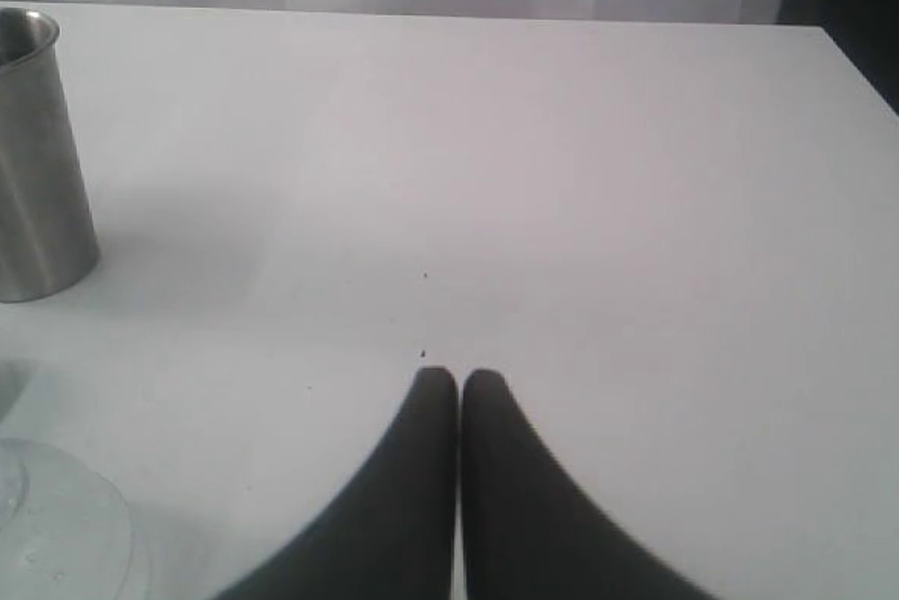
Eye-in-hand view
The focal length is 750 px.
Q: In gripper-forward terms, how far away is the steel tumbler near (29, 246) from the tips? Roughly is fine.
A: approx. 24 centimeters
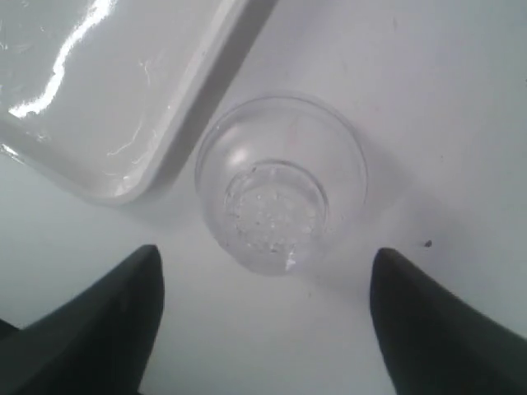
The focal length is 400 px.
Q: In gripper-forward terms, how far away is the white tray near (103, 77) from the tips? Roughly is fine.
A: approx. 12 centimeters
